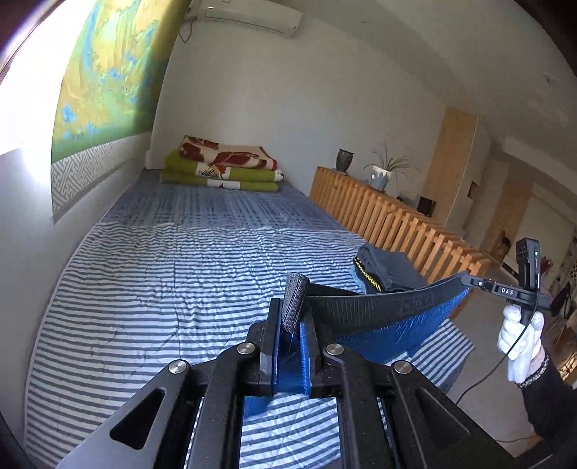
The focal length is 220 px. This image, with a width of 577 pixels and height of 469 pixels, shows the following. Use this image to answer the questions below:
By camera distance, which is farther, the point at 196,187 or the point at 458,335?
the point at 196,187

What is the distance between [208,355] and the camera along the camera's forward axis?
41.5 centimetres

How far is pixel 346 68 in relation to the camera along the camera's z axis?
174.1 centimetres

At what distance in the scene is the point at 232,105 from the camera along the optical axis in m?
1.607

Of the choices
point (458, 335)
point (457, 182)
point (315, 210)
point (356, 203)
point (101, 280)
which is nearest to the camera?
point (101, 280)

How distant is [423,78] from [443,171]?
4.989 feet

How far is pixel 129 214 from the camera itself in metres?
0.856

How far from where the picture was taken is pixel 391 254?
2.595 ft

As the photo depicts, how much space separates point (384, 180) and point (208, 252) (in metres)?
1.122

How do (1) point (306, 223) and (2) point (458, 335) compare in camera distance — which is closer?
(2) point (458, 335)

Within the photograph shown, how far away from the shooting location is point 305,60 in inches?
62.60

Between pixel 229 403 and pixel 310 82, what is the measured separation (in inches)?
91.96

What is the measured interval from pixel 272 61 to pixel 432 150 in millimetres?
2703

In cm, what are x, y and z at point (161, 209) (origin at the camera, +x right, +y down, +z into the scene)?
(-64.7, -17.9, 97.9)

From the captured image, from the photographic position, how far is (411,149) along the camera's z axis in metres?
2.563

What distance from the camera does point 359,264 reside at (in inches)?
32.05

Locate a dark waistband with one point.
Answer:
[374,301]

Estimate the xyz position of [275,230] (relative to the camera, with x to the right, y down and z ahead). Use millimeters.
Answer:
(-67, -69, 1049)
